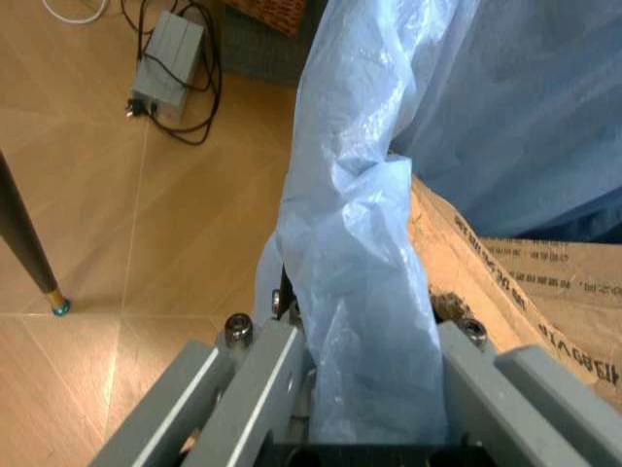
Prompt: Where along the depth axis is the spot at pixel (139,293), counting from the camera in centimetres?
Response: 77.0 centimeters.

Prompt: If you stretched a string from the spot at pixel (227,306) straight to the spot at pixel (52,333), how long would it be in centimetres?
Response: 38.2 centimeters.

Prompt: Which object has the greater depth, the spot at pixel (25,372) or the spot at pixel (107,84)?
Response: The spot at pixel (107,84).

Prompt: Quick sanity check: the spot at pixel (52,333) more than 140 centimeters out from the camera? (Y/N)
Response: N.

